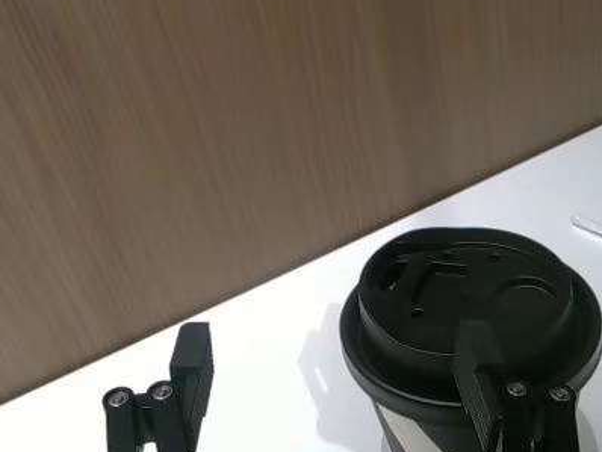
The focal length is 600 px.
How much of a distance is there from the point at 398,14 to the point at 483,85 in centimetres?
9.6

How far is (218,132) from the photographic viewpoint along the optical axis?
14.33 inches

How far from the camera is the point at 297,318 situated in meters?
0.372

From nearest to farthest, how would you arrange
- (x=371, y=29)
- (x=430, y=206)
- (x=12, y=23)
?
(x=12, y=23) < (x=371, y=29) < (x=430, y=206)

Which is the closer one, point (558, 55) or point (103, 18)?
point (103, 18)

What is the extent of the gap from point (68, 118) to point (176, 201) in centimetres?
8.0

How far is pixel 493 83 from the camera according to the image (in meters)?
0.443

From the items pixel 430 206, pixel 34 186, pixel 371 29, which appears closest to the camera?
pixel 34 186

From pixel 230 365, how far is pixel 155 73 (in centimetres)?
17.2

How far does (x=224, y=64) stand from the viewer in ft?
1.146

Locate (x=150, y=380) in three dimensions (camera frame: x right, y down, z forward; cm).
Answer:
(-8.9, 9.1, 35.5)

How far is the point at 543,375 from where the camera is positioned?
0.177 meters

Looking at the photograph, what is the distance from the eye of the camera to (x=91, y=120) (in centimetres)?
32.9

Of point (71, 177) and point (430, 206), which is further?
point (430, 206)

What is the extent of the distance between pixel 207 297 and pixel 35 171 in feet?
0.452

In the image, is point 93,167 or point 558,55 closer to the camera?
point 93,167

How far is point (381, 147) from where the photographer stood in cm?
42.1

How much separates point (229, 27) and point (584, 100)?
0.318 meters

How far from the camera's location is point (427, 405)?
0.179 m

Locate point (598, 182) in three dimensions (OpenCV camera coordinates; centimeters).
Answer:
(21.7, -3.2, 42.8)

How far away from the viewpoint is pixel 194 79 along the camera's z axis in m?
0.345

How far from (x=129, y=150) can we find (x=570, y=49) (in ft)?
1.144

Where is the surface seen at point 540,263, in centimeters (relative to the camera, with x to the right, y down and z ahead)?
(8.1, 1.3, 19.9)
